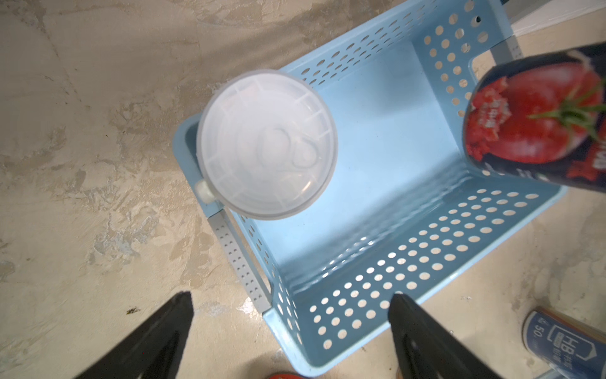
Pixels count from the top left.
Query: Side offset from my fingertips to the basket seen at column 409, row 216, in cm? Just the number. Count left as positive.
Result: -14.4
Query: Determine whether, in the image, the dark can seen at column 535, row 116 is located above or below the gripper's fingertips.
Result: above
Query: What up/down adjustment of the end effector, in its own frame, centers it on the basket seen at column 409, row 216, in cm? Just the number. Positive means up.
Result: -6.5
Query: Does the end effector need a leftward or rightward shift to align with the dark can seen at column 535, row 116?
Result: right
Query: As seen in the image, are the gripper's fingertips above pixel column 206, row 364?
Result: yes
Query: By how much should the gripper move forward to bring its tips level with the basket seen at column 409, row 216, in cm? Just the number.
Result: 15.6
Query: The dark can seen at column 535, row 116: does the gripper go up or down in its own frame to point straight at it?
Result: up
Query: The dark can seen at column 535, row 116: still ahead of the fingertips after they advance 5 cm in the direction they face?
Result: yes
